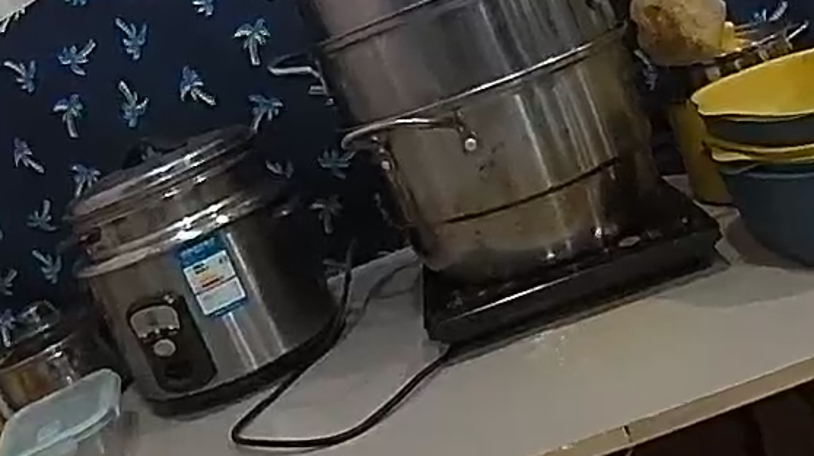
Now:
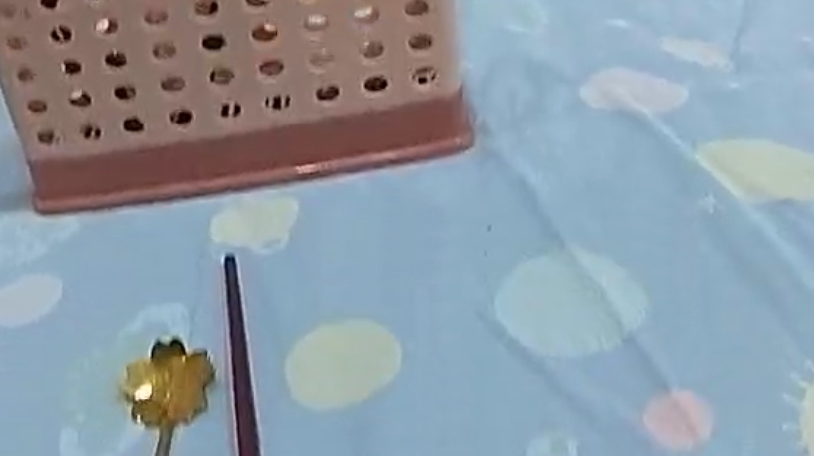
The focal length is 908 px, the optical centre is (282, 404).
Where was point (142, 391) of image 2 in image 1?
out of view
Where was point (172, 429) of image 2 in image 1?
out of view
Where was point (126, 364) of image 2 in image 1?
out of view
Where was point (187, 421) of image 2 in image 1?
out of view
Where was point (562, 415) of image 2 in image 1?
out of view
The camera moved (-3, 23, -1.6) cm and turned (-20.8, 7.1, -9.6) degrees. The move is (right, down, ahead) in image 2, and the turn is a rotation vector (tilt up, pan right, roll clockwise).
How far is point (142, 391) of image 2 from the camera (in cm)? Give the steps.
In image 1: out of view, so can't triangulate
Depth ≈ 25.8 cm
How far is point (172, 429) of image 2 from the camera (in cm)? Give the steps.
In image 1: out of view, so can't triangulate
Depth ≈ 25.4 cm
